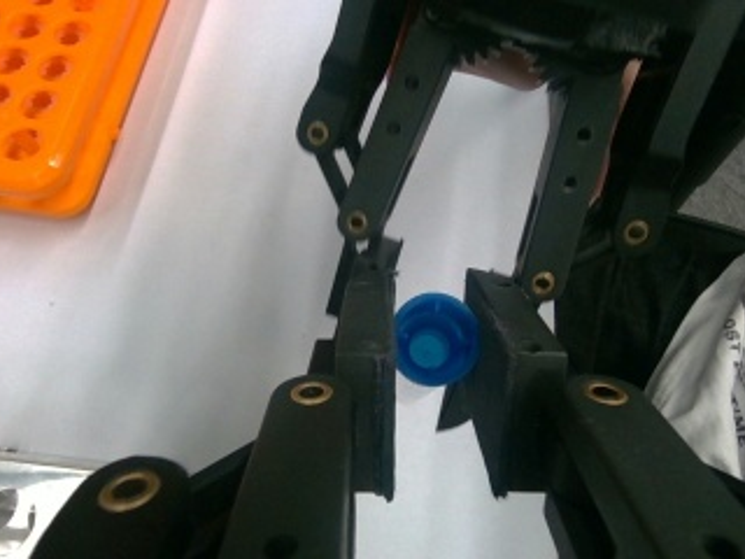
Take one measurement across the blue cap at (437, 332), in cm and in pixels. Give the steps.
Physical span ≈ 1.6 cm
Edge pixels: (437, 294), (437, 385)
Apparent span = 385 - 294 = 91 px
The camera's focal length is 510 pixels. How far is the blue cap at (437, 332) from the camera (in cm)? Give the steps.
Distance = focal length * physical span / apparent span = 510 * 1.6 / 91 = 9.0 cm
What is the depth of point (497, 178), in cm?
29.9
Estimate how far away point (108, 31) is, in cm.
25.4
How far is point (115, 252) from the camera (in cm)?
26.1
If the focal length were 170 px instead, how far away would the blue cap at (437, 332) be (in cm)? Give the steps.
Distance = focal length * physical span / apparent span = 170 * 1.6 / 91 = 3.0 cm
